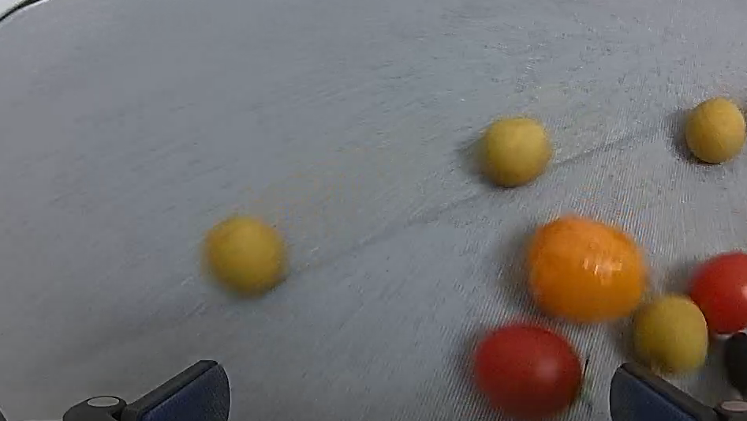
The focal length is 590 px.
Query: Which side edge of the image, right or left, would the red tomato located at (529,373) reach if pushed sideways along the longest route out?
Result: left
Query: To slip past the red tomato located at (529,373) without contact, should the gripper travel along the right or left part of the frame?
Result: left
